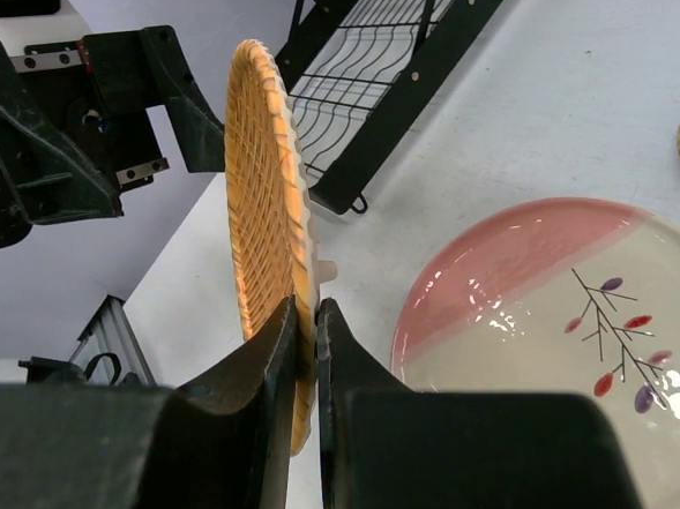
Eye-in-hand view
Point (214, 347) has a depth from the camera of 53.6 cm.
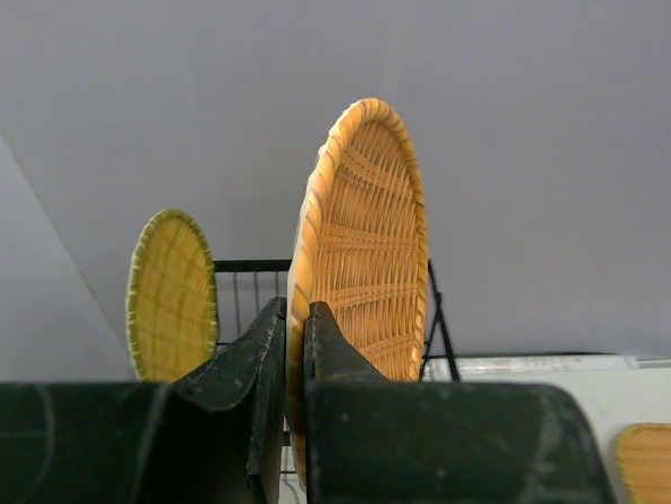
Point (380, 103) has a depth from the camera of 19.3 cm.
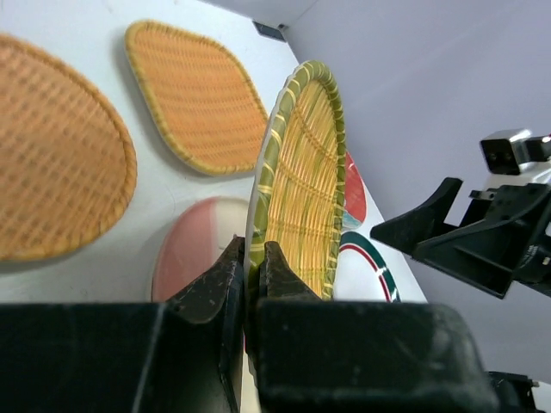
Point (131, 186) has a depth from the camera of 28.2 cm.
